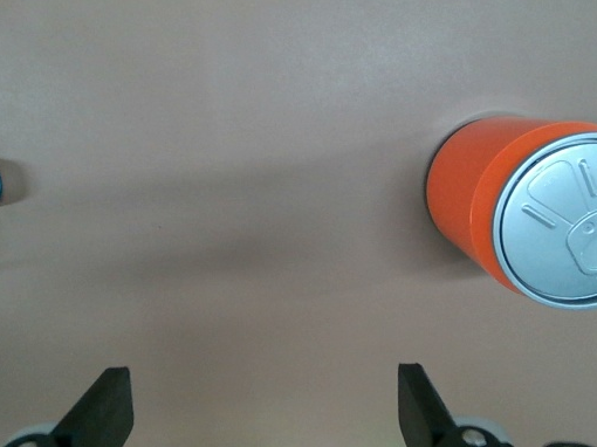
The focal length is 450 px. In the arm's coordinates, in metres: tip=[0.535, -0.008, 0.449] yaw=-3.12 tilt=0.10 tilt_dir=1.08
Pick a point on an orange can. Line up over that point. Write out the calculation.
Orange can: pixel (554, 204)
Spot straight below the gripper: (301, 182)
Gap right in the image ≈ 0.231 m
Gap up in the image ≈ 0.008 m (as if seen from straight overhead; perspective puts the point's pixel below the landing spot)
Image right, in the arm's axes = (cos(yaw), sin(yaw)) = (cos(-3.12), sin(-3.12)) = (-1.000, -0.022)
Image up, in the arm's axes = (-sin(yaw), cos(yaw)) = (0.022, -1.000)
Move = gap right * image right + gap up * image up = 0.231 * (-1.000, -0.022) + 0.008 * (0.022, -1.000) = (-0.231, -0.013) m
Target = tip + move = (0.535, -0.008) + (-0.231, -0.013) = (0.304, -0.021) m
Length of the move = sqrt((-0.231)^2 + (-0.013)^2) = 0.231 m
Lined up already (within 0.02 m)? 0.231 >= 0.02, so no
